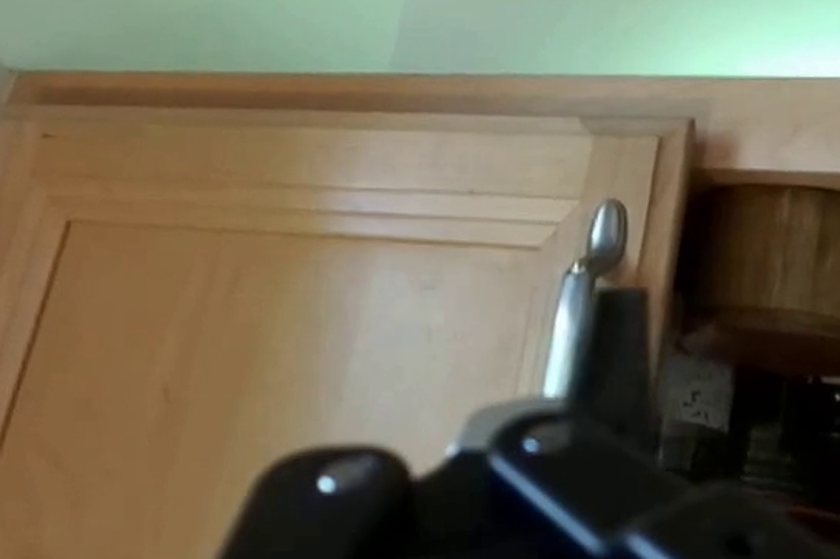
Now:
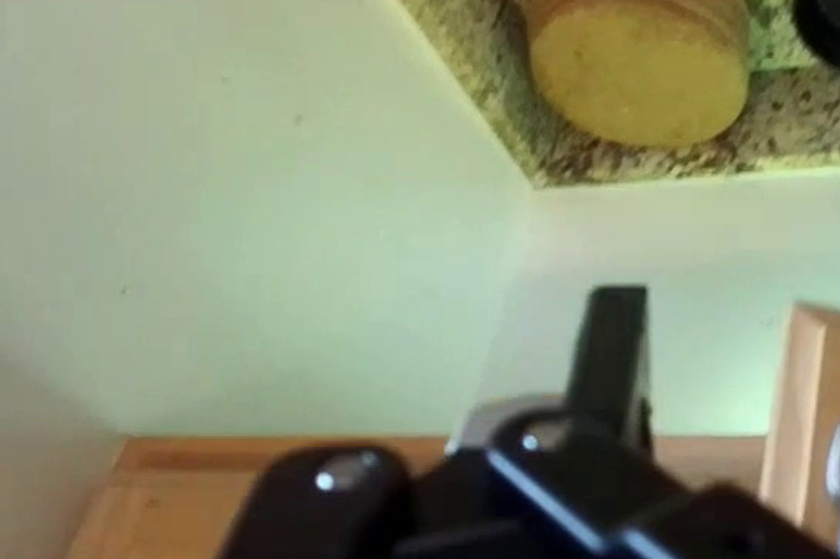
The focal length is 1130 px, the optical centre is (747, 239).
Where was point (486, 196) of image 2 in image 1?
out of view
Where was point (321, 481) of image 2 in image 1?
on the gripper
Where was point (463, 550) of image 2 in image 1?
on the gripper
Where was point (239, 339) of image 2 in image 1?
out of view
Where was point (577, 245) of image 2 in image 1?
out of view
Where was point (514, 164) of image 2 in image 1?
out of view
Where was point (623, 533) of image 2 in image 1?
on the gripper
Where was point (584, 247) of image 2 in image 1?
out of view
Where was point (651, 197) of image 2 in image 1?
out of view
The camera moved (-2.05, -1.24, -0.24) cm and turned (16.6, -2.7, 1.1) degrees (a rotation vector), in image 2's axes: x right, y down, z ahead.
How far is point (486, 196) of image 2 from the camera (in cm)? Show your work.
Same point in image 1: out of view, so can't triangulate
Depth ≈ 96.5 cm
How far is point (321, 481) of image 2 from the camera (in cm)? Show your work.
Same point in image 1: it moves with the camera, so can't triangulate
Depth ≈ 10.5 cm
